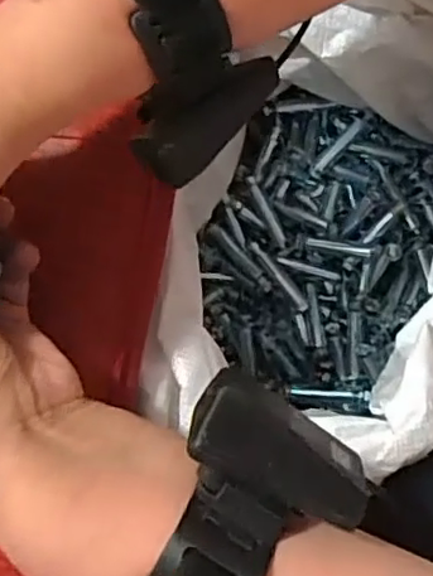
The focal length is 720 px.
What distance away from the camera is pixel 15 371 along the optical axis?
0.278 meters

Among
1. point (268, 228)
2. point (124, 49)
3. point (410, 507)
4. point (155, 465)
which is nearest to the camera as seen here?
point (124, 49)

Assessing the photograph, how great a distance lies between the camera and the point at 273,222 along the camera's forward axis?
0.528 m

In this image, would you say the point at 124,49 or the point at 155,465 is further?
the point at 155,465

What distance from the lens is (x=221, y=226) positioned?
0.534 metres

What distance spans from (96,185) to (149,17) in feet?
0.372

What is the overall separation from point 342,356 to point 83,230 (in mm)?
272

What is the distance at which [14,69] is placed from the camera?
0.243m

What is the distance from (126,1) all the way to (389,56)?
24.6 cm

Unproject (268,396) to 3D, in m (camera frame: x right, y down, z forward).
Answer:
(0.019, 0.039, 0.274)

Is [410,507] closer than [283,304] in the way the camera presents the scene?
Yes

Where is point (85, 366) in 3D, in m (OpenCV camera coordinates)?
(-0.062, 0.036, 0.354)

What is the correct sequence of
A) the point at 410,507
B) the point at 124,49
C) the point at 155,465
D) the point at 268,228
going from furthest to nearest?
the point at 268,228, the point at 410,507, the point at 155,465, the point at 124,49

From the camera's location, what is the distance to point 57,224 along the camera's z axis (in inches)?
13.77

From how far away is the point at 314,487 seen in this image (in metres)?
0.275

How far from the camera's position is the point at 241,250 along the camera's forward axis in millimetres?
536

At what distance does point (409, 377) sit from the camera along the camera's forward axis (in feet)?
1.246

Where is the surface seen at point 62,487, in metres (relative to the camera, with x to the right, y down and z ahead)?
(-0.054, 0.069, 0.267)

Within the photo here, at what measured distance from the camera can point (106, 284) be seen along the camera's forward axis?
14.02 inches

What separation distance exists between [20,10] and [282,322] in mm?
344

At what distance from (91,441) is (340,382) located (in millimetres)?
308

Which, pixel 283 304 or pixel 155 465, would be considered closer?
pixel 155 465
